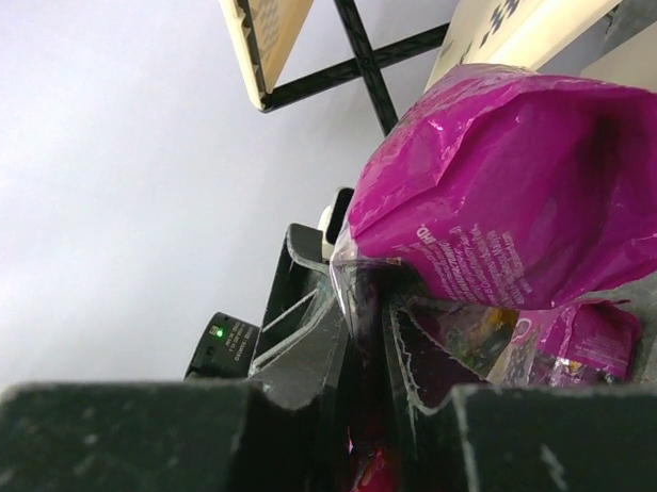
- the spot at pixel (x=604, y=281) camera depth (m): 0.104
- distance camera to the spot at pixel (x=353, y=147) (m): 0.735
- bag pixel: (x=521, y=183)
